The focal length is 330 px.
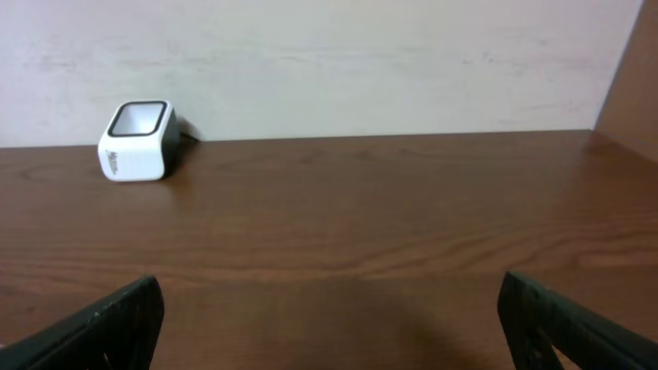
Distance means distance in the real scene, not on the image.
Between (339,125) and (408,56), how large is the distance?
0.166 meters

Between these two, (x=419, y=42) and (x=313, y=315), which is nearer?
(x=313, y=315)

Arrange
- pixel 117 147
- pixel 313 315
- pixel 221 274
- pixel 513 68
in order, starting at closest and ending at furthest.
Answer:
pixel 313 315 → pixel 221 274 → pixel 117 147 → pixel 513 68

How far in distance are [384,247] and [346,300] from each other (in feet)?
0.270

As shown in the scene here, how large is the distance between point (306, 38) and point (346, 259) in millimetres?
371

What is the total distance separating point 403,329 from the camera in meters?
0.272

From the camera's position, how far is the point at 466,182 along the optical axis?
471 mm

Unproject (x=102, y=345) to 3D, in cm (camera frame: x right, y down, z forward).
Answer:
(-4.7, 3.4, 6.9)

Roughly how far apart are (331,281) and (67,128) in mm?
566

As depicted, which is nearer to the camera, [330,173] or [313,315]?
[313,315]

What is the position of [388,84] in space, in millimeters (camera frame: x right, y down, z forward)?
(108, -172, 582)

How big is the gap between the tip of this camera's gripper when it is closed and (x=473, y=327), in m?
0.231

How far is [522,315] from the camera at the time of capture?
0.276ft

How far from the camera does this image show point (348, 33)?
1.760ft

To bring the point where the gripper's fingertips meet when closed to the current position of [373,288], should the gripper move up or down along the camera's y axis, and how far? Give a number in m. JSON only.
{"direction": "down", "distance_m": 0.063}

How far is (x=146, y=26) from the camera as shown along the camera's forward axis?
0.511 metres

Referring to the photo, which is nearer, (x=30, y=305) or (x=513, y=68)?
(x=30, y=305)

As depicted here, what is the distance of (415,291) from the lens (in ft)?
1.002

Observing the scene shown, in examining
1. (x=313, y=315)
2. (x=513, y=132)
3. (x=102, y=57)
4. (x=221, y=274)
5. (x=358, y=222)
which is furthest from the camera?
(x=513, y=132)

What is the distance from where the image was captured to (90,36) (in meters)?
0.514

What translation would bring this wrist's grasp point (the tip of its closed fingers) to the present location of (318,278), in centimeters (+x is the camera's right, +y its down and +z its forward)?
(-0.7, 5.6, 22.5)

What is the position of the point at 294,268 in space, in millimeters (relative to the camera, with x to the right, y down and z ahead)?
(-31, 85, 331)

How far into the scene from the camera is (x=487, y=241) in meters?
0.364

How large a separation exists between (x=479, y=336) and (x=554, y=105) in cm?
53.8

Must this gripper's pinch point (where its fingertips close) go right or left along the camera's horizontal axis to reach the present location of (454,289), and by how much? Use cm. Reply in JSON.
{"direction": "right", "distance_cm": 11.9}

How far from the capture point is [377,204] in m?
0.426
